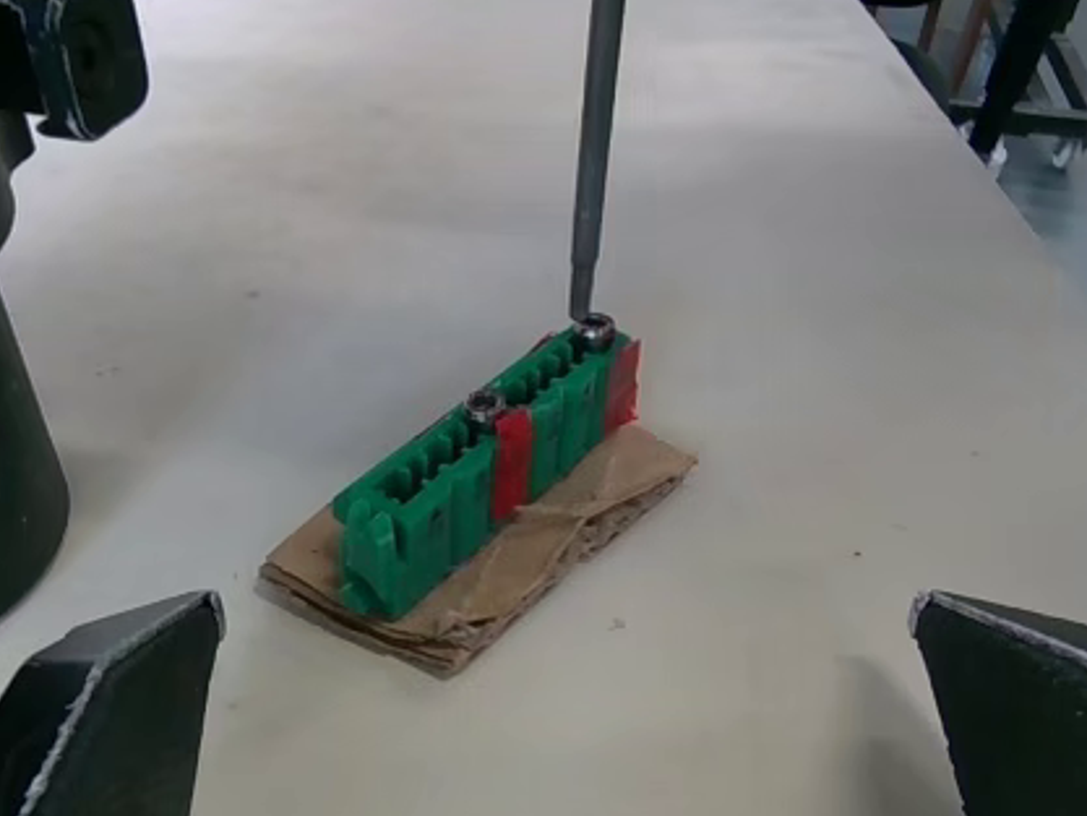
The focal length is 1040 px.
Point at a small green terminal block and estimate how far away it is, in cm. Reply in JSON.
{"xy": [428, 507], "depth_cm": 11.0}
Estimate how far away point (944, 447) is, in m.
0.140
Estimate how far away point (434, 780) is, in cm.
10.3
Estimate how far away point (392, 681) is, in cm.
11.2
